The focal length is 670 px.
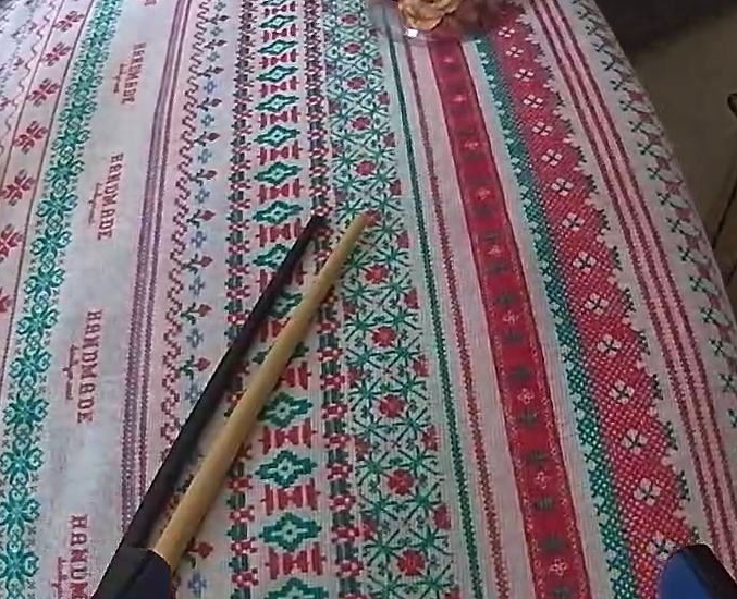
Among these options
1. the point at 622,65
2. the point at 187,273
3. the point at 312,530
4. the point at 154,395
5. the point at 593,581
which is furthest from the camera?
the point at 622,65

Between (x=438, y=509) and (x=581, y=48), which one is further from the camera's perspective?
(x=581, y=48)

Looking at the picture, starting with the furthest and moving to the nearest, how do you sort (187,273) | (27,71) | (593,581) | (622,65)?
(27,71) → (622,65) → (187,273) → (593,581)

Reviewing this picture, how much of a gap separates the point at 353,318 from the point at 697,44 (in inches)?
25.59

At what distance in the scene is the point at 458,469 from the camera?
0.17 meters

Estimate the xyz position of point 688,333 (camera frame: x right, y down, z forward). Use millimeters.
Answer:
(93, 8, 179)

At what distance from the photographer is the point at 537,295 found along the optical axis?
7.60 inches

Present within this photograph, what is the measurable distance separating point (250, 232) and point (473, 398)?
0.09m

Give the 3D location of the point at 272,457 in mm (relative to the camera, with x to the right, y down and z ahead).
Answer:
(-27, 44, 182)

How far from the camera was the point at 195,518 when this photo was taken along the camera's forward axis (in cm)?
17.3

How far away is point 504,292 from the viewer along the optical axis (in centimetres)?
19.5

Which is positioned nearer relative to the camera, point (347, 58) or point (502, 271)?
point (502, 271)

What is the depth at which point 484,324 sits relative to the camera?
7.53 inches

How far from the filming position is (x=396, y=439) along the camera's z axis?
0.18 meters

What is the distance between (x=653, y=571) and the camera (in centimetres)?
14.4

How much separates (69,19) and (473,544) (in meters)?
0.32

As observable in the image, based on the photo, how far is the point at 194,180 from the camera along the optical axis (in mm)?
239

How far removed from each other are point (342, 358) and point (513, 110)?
4.42 inches

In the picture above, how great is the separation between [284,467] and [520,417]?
6.6 centimetres

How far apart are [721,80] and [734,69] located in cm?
3.2

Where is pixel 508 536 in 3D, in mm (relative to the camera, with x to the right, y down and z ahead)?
(35, 60, 161)

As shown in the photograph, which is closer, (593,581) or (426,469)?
(593,581)

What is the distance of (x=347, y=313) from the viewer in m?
0.20
